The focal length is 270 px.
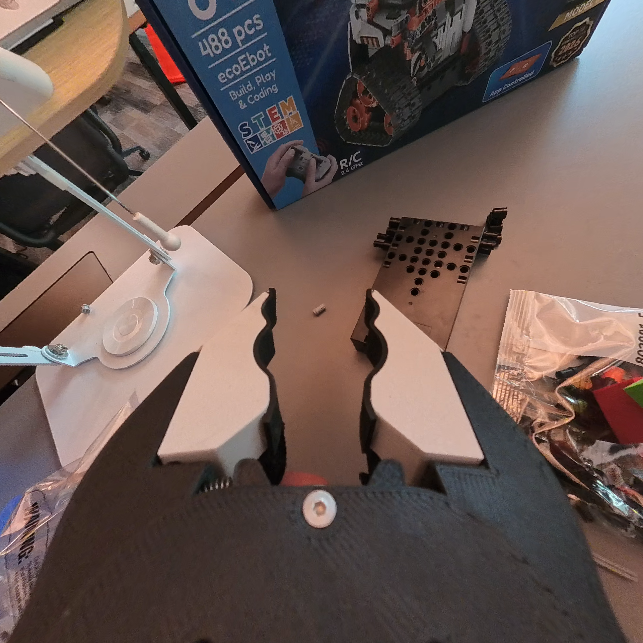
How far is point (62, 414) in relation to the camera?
0.252m

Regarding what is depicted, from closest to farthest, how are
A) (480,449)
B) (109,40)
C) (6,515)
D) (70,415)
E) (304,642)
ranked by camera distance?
(304,642) < (480,449) < (109,40) < (6,515) < (70,415)

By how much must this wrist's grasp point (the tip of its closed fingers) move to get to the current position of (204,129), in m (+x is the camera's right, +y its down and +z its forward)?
(-0.174, -0.271, 0.251)

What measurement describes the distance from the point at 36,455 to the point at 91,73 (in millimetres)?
306

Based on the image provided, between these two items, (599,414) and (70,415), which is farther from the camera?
(70,415)

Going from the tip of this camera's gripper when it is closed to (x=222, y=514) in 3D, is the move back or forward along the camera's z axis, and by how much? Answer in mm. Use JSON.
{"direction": "back", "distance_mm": 103}

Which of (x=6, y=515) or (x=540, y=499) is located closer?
(x=540, y=499)

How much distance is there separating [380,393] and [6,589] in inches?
10.52

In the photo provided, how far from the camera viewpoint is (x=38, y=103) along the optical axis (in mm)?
123

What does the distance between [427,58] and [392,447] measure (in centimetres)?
27.4

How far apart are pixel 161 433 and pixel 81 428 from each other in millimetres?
254

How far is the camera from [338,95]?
8.09 inches

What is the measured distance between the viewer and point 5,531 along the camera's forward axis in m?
0.166

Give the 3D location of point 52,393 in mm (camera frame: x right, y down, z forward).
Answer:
(-266, 71, 267)

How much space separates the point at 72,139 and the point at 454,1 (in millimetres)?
1277

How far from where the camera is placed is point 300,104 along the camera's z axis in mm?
203

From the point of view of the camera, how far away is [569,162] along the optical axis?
20.8 centimetres

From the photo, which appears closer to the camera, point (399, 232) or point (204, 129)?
point (399, 232)

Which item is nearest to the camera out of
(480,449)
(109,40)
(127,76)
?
(480,449)

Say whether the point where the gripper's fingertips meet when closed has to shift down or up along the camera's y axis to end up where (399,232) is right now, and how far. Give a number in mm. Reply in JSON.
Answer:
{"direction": "up", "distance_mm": 50}

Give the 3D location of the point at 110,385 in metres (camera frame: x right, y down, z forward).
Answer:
(-0.195, 0.059, 0.249)

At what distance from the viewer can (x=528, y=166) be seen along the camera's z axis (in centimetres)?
21.7

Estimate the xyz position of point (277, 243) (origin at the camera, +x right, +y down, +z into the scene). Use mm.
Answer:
(-43, -76, 265)

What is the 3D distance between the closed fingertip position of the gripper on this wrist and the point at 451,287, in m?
0.085

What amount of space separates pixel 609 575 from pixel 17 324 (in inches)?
22.32

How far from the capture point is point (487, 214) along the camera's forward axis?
0.211 m

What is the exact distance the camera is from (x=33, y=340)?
316 mm
